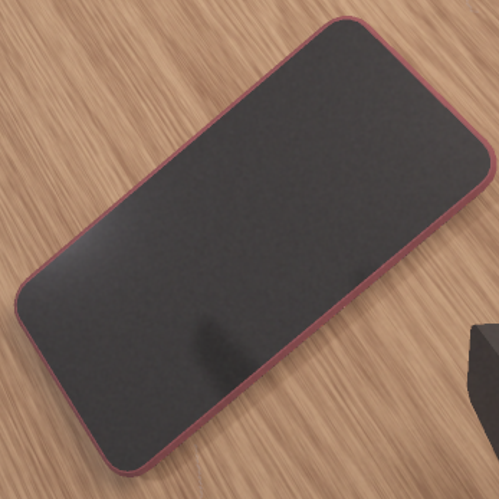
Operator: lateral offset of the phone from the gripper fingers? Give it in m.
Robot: Right: 0.007 m
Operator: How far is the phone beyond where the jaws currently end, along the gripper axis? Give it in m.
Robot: About 0.075 m
